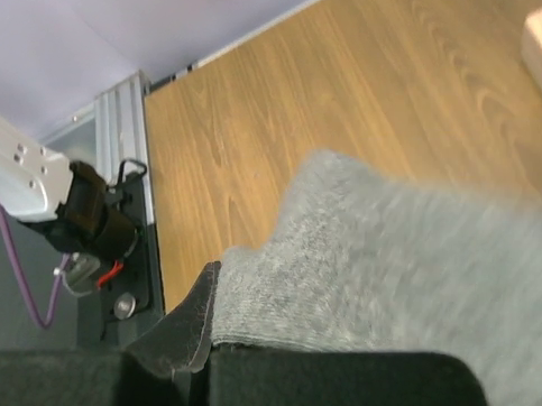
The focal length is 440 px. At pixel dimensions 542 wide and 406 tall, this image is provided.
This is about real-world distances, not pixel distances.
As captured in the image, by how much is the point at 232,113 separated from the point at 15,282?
39.8 centimetres

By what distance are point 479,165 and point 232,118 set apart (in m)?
0.30

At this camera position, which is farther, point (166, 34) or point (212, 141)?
point (166, 34)

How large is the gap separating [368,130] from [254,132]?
0.466 feet

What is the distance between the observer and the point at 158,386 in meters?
0.04

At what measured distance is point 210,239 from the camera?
0.51 m

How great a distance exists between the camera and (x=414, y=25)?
515 mm

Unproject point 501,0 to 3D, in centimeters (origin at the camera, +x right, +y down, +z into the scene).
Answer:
(24.3, -21.5, 48.3)

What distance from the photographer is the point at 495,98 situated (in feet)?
1.44

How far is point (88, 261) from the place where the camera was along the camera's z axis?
561 mm

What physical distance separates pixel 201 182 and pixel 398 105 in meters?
0.25

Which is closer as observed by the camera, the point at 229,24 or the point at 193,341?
the point at 193,341

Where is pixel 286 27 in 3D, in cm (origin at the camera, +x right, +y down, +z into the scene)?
(2.1, -23.7, 60.3)

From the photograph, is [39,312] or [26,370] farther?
[39,312]

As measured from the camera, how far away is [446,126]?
0.45 m

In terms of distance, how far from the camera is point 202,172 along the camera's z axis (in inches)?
21.86

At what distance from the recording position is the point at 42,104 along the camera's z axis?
0.71 meters

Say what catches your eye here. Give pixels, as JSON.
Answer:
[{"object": "grey sock", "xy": [387, 268]}]
